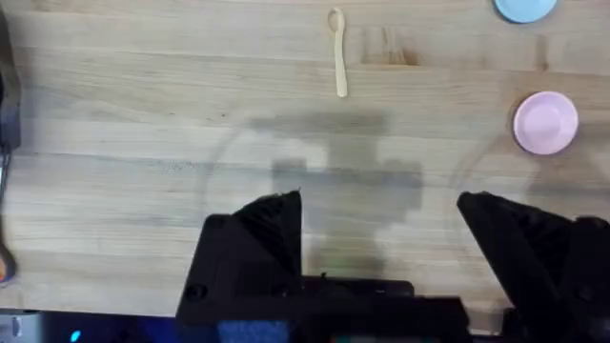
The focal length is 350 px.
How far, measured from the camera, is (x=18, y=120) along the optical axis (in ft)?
1.532

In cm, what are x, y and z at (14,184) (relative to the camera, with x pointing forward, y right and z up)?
(47.6, -39.4, -1.3)

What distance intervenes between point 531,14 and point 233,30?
373 mm

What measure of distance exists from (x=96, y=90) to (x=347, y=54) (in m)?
0.334

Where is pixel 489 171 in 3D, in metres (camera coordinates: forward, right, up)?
(0.459, 0.247, 0.004)

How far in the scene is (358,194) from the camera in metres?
0.466

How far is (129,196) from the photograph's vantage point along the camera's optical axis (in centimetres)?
47.3

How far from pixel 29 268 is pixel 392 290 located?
505 mm

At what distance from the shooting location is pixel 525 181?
0.459m

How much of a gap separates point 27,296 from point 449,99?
641mm

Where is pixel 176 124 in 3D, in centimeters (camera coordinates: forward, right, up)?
(46.2, -16.7, 6.7)

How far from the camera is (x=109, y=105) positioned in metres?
0.462

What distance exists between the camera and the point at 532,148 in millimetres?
445

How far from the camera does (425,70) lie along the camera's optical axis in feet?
1.469

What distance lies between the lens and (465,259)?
0.471 meters

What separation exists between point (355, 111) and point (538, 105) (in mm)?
233

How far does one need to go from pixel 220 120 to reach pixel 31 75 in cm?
25.8

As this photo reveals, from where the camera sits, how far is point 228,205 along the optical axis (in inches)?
18.55
